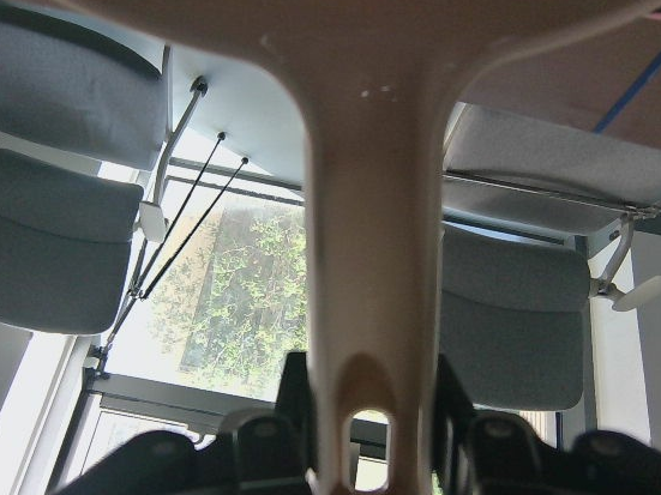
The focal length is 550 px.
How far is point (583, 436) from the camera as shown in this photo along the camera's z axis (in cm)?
10.5

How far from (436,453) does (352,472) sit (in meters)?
0.021

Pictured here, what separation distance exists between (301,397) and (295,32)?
8.4 cm

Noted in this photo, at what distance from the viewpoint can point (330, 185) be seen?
0.418ft

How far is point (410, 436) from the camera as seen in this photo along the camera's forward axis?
0.132m

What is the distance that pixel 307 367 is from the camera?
0.135 m

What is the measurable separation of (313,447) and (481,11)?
0.358ft

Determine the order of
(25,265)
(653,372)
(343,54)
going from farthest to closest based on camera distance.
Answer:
(653,372), (25,265), (343,54)

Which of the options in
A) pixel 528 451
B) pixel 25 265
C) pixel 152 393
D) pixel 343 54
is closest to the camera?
pixel 528 451

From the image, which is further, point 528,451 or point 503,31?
point 503,31

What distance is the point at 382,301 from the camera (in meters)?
0.129

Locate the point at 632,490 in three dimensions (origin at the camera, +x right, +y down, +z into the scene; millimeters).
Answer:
(52, 42, 95)

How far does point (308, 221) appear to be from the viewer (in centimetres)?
13.2

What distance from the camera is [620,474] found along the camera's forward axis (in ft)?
0.316

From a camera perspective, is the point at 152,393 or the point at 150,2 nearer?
the point at 150,2

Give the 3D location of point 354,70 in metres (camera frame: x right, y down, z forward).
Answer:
(0.005, -0.040, 0.126)

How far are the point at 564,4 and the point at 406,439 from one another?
10.7cm

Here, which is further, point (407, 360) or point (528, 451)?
point (407, 360)

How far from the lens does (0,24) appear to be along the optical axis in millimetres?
957

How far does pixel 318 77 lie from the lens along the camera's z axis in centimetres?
12.7

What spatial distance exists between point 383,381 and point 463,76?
0.240ft

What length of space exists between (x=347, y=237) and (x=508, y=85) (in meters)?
0.466

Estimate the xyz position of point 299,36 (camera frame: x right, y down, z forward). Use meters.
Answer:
(-0.007, -0.048, 0.127)
